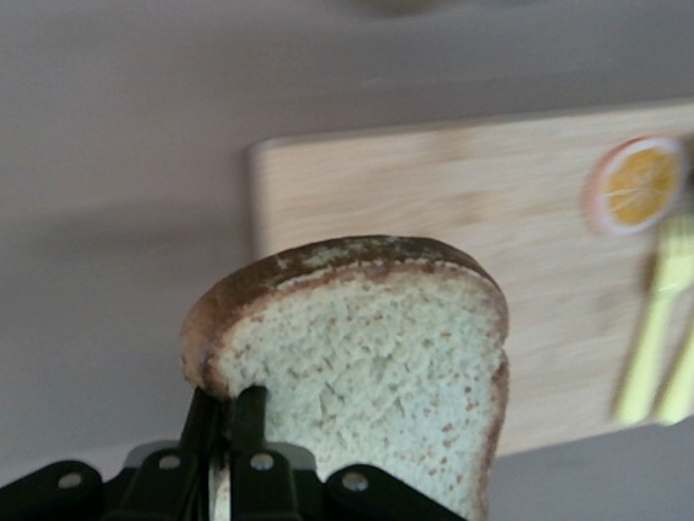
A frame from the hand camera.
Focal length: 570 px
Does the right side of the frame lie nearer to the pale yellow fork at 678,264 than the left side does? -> yes
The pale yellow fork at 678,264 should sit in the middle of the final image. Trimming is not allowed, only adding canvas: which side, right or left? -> right
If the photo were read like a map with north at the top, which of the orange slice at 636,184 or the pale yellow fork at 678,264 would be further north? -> the orange slice
